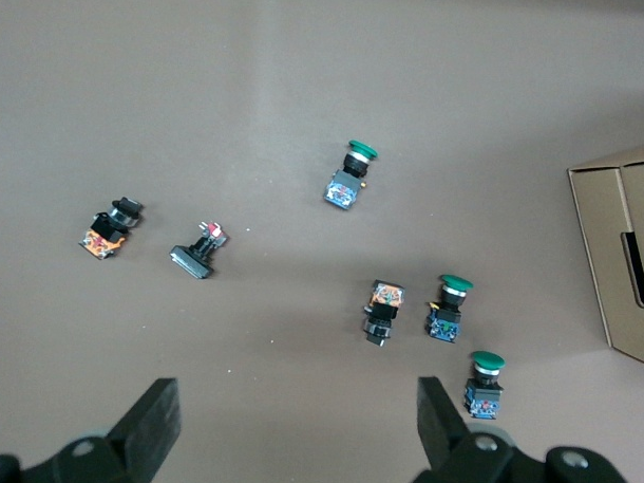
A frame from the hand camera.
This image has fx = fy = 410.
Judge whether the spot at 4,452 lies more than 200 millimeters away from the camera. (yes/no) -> yes
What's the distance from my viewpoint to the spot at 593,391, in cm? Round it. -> The spot at 593,391 sits about 53 centimeters away.
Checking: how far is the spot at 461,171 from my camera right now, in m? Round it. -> It's 0.50 meters away.
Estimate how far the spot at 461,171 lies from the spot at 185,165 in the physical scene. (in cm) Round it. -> Somewhere around 34 centimeters.
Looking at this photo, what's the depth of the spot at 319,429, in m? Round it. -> The spot at 319,429 sits about 0.53 meters away.
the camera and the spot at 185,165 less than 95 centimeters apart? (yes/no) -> yes
